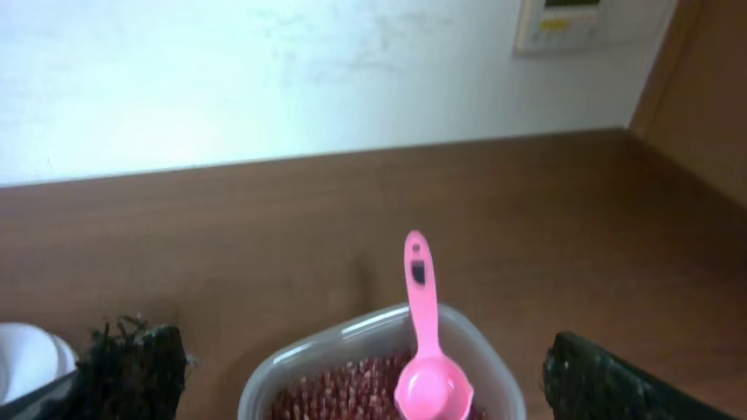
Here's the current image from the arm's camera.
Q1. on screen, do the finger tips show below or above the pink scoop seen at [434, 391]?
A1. Above.

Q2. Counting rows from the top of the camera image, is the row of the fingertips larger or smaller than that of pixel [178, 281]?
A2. Larger.

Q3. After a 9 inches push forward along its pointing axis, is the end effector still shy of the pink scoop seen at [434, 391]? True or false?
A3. False.

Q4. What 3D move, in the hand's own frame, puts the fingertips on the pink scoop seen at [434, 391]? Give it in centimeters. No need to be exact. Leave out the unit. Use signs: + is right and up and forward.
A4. (4, -14, 10)

